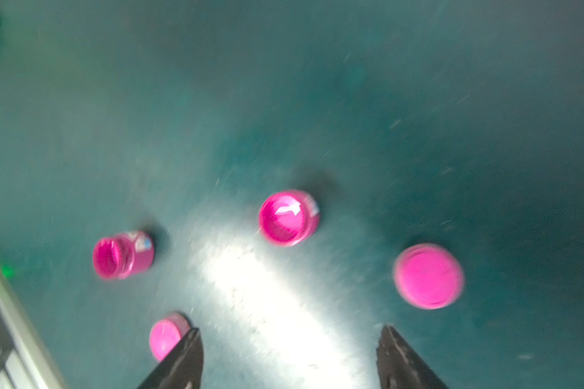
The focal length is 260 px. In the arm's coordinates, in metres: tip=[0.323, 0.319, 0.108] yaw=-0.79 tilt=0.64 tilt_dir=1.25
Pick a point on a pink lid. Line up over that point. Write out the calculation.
Pink lid: at (428, 273)
Where the gripper would land: (329, 287)
Error right in the image ≈ 0.060 m
Error up in the image ≈ 0.014 m
Image right, in the arm's axes = (cos(yaw), sin(yaw)) = (cos(-0.79), sin(-0.79)) = (0.704, -0.710)
Image up, in the arm's axes = (-sin(yaw), cos(yaw)) = (0.710, 0.704)
Move = error right × image right + error up × image up = 0.060 × (0.704, -0.710) + 0.014 × (0.710, 0.704) = (0.052, -0.033) m
New position = tip + move = (0.323, 0.319) + (0.052, -0.033) = (0.375, 0.286) m
Length of the move = √(0.052² + (-0.033)²) = 0.062 m
Lined up to begin with (within 0.02 m)? 0.062 ≥ 0.02, so no
